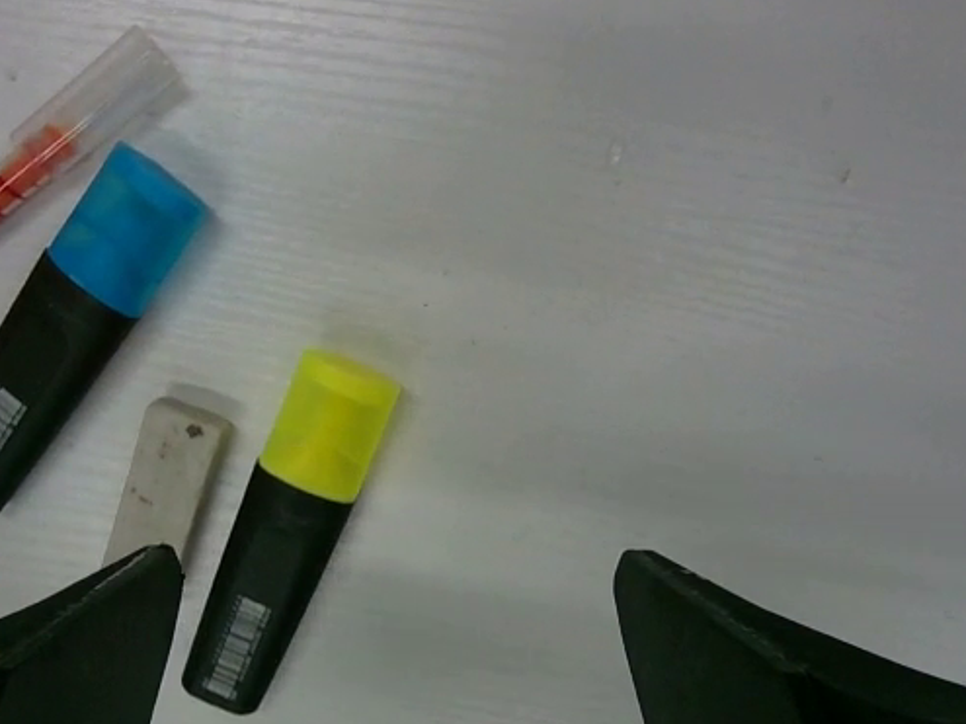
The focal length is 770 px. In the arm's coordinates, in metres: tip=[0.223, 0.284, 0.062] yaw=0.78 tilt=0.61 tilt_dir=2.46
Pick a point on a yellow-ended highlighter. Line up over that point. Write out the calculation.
Yellow-ended highlighter: at (315, 461)
Where the gripper would land: (415, 482)
Error right in the image ~ -0.023 m
Error up in the image ~ 0.009 m
Image right, in the arm's axes = (cos(yaw), sin(yaw)) = (cos(0.78), sin(0.78)) = (0.711, 0.703)
Image up, in the arm's axes = (-sin(yaw), cos(yaw)) = (-0.703, 0.711)
Move = error right * image right + error up * image up = -0.023 * (0.711, 0.703) + 0.009 * (-0.703, 0.711) = (-0.023, -0.010) m
Target = tip + move = (0.223, 0.284) + (-0.023, -0.010) = (0.200, 0.274) m
Distance to move = sqrt((-0.023)**2 + (-0.010)**2) = 0.025 m
Lined up already (within 0.02 m)? 0.025 >= 0.02, so no
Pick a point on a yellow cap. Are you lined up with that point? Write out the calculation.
Yellow cap: at (336, 404)
Where the gripper would land: (415, 482)
Error right in the image ~ -0.018 m
Error up in the image ~ 0.023 m
Image right, in the arm's axes = (cos(yaw), sin(yaw)) = (cos(0.78), sin(0.78)) = (0.711, 0.703)
Image up, in the arm's axes = (-sin(yaw), cos(yaw)) = (-0.703, 0.711)
Move = error right * image right + error up * image up = -0.018 * (0.711, 0.703) + 0.023 * (-0.703, 0.711) = (-0.029, 0.004) m
Target = tip + move = (0.223, 0.284) + (-0.029, 0.004) = (0.194, 0.288) m
Distance to move = sqrt((-0.029)**2 + 0.004**2) = 0.029 m
Lined up (within 0.02 m)? 0.029 >= 0.02, so no
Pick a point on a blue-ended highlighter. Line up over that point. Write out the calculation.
Blue-ended highlighter: at (137, 217)
Where the gripper would land: (415, 482)
Error right in the image ~ -0.063 m
Error up in the image ~ 0.068 m
Image right, in the arm's axes = (cos(yaw), sin(yaw)) = (cos(0.78), sin(0.78)) = (0.711, 0.703)
Image up, in the arm's axes = (-sin(yaw), cos(yaw)) = (-0.703, 0.711)
Move = error right * image right + error up * image up = -0.063 * (0.711, 0.703) + 0.068 * (-0.703, 0.711) = (-0.093, 0.004) m
Target = tip + move = (0.223, 0.284) + (-0.093, 0.004) = (0.130, 0.288) m
Distance to move = sqrt((-0.093)**2 + 0.004**2) = 0.093 m
Lined up already (within 0.02 m)? 0.093 >= 0.02, so no
